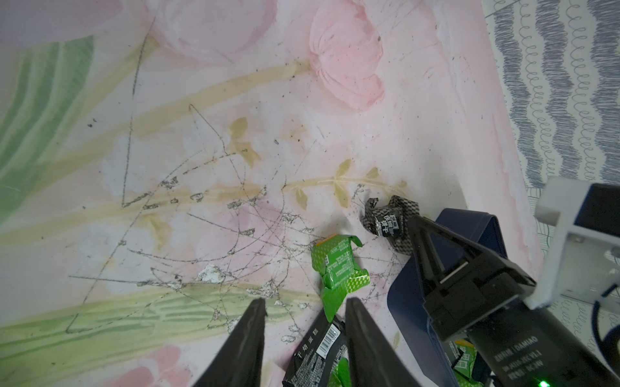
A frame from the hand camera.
Q1. The gripper should point straight at the black packet at [318, 348]. How far must it move in each in-plane direction in centimetres? Return JSON. Positive means right and up.
A1. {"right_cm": 1.3, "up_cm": -12.8}

Q2. camera to the black packet at [318, 348] distance pls
In centimetres, please. Return JSON.
A2. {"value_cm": 20.3}

